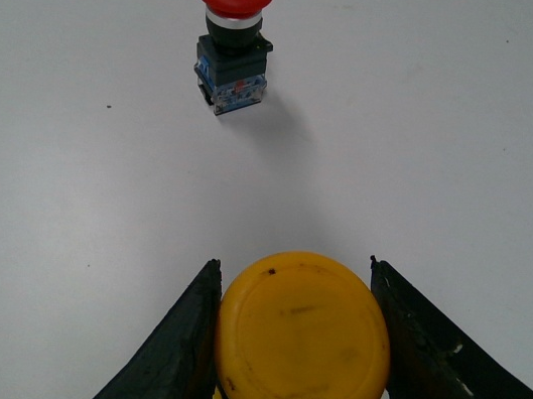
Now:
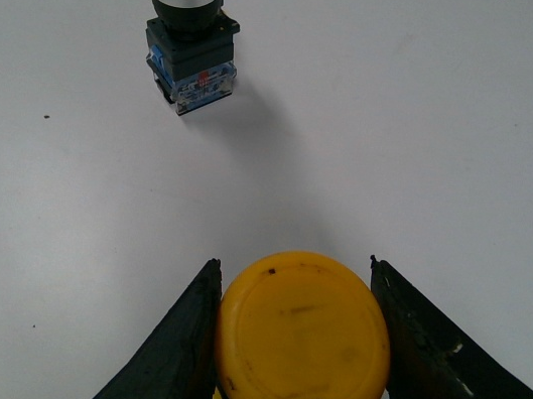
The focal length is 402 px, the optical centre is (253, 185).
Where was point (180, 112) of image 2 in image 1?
[217, 112]
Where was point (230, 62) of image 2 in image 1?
[262, 75]
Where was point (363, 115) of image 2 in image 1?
[370, 129]
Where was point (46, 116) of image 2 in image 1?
[108, 106]
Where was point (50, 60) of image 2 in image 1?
[115, 62]
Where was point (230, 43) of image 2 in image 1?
[263, 60]
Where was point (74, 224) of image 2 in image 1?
[124, 191]
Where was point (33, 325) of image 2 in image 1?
[88, 264]
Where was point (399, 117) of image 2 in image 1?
[402, 134]
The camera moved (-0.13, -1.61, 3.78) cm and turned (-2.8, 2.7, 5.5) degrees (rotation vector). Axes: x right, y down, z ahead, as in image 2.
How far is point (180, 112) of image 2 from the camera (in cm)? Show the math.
Match in image 1: (217, 112)
Lens distortion: small
Corrected for the turn = (217, 112) rotated by (2.8, -2.7, -5.5) degrees = (189, 96)
Parallax in y = 96 - 112 = -16 px
Pixels from centre = 96 - 185 = -89 px
Depth = (focal length * move down - pixels from centre * move ahead) / parallax = (402 * (-1.61) - (-89) * 3.78) / (-16) = (-647.22 - (-336.42)) / (-16) = -310.8 / (-16) = 19.4 cm
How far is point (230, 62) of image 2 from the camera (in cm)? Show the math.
Match in image 1: (262, 75)
Lens distortion: small
Corrected for the turn = (262, 75) rotated by (2.8, -2.7, -5.5) degrees = (231, 54)
Parallax in y = 54 - 62 = -8 px, too small to triangulate
Estimated depth ≈ 19.2 cm
